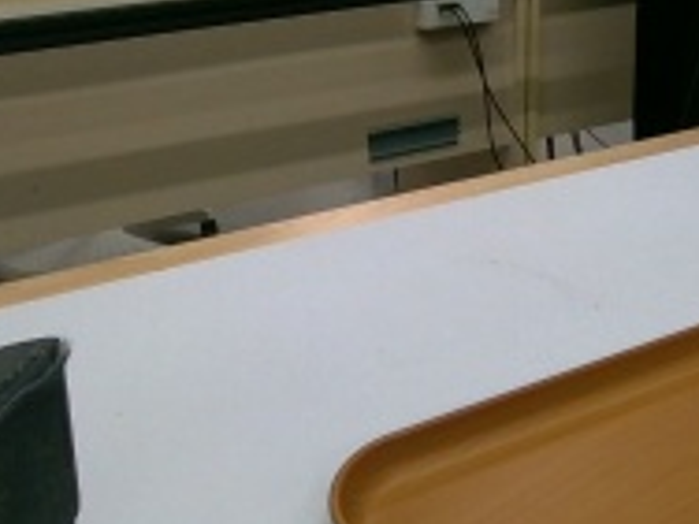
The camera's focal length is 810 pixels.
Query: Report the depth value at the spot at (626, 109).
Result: About 1796 millimetres.
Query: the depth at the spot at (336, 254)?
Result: About 446 millimetres.
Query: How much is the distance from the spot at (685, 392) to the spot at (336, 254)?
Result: About 213 millimetres.
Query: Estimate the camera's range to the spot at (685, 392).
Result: About 283 millimetres.
